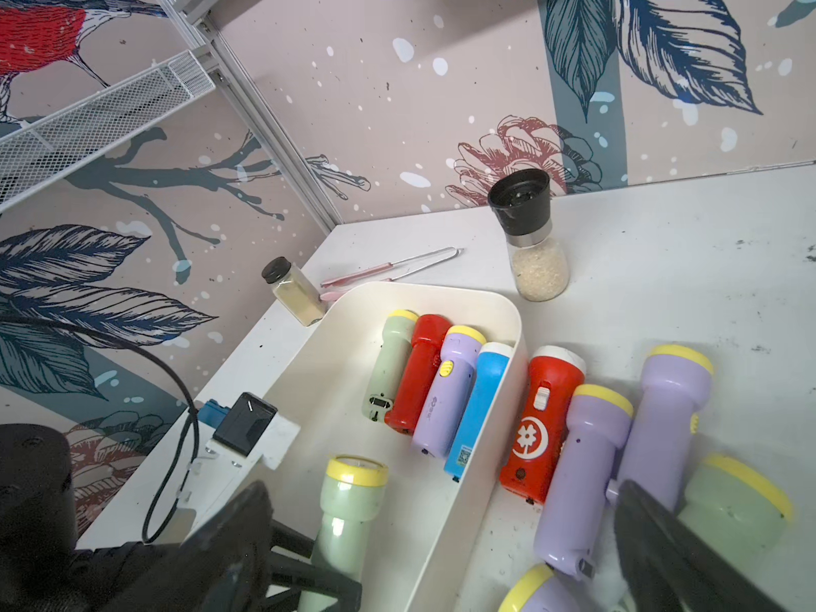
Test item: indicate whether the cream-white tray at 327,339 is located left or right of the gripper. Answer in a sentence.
The cream-white tray at 327,339 is positioned to the gripper's left.

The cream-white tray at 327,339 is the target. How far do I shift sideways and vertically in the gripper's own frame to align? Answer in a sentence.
The alignment correction needed for the cream-white tray at 327,339 in the gripper's own frame is 14.5 centimetres to the left and 13.9 centimetres down.

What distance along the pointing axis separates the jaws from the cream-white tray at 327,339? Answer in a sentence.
The remaining forward travel before the fingers are even with the cream-white tray at 327,339 is 29.6 centimetres.

